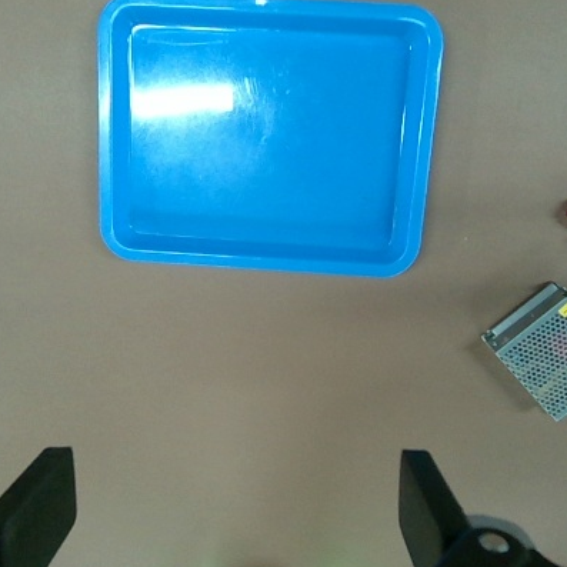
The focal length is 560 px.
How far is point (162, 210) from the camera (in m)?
0.596
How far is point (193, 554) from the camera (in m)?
0.697
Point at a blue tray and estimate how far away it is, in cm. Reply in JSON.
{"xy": [264, 123], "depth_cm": 57.1}
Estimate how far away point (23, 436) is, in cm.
66.6
